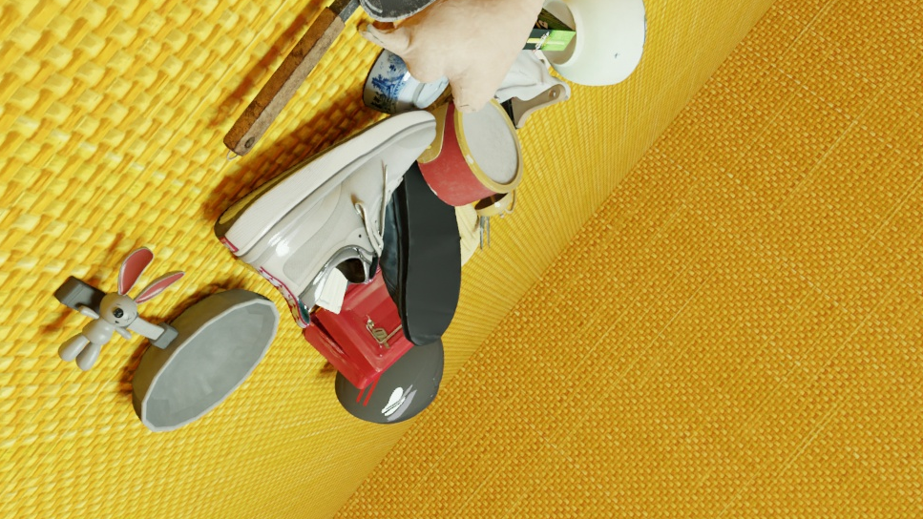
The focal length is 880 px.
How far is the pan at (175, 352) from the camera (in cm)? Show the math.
Edges: (57, 298), (277, 315)
Physical size across the view: about 20.9 cm
Size in the image = sqrt((277 - 57)^2 + (315 - 298)^2) = 221 px
Distance from the camera = focal length * physical size / size in the image = 880 * 20.9 / 221 = 83.2 cm
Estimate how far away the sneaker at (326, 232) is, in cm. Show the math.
Edges: (264, 278), (434, 118)
Physical size across the view: about 22.1 cm
Size in the image = sqrt((434 - 264)^2 + (278 - 118)^2) = 233 px
Distance from the camera = focal length * physical size / size in the image = 880 * 22.1 / 233 = 83.5 cm
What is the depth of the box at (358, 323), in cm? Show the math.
Edges: (304, 338), (383, 277)
Physical size across the view: about 14.0 cm
Size in the image = sqrt((383 - 304)^2 + (338 - 277)^2) = 100 px
Distance from the camera = focal length * physical size / size in the image = 880 * 14.0 / 100 = 123.2 cm
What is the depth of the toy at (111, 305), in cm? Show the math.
Edges: (68, 277), (182, 276)
Physical size across the view: about 8.9 cm
Size in the image = sqrt((182 - 68)^2 + (277 - 276)^2) = 114 px
Distance from the camera = focal length * physical size / size in the image = 880 * 8.9 / 114 = 68.7 cm
